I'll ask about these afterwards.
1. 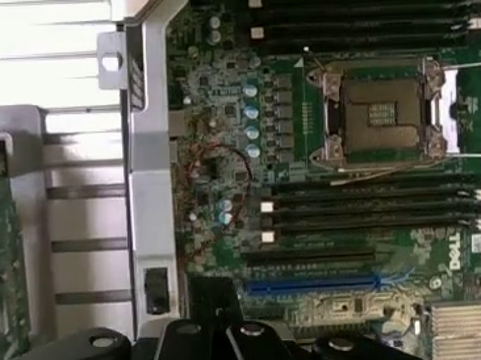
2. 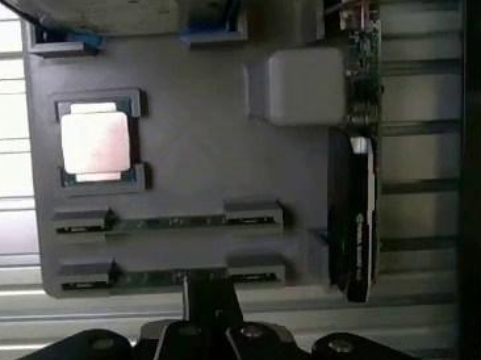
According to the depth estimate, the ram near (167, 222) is 335 millimeters from the camera.
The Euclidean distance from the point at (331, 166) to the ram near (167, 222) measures 109 millimeters.
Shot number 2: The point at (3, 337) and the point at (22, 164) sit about 124 millimeters from each other.
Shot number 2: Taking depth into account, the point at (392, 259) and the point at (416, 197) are 45 millimeters apart.
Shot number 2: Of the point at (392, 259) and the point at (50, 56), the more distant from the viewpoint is the point at (392, 259).
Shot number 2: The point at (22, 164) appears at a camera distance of 332 millimeters.
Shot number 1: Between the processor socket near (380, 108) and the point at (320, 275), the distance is 124 millimeters.
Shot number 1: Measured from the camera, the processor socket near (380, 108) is 373 millimeters away.
